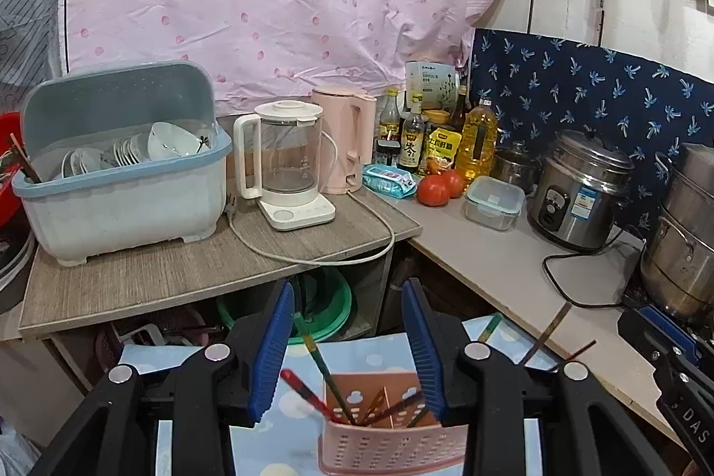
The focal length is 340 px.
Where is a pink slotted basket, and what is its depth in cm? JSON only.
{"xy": [387, 448], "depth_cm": 26.1}
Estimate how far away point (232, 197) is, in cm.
69.0
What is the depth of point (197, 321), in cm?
72.8
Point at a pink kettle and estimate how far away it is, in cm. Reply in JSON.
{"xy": [350, 113], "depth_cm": 74.0}
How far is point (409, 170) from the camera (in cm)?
105.4
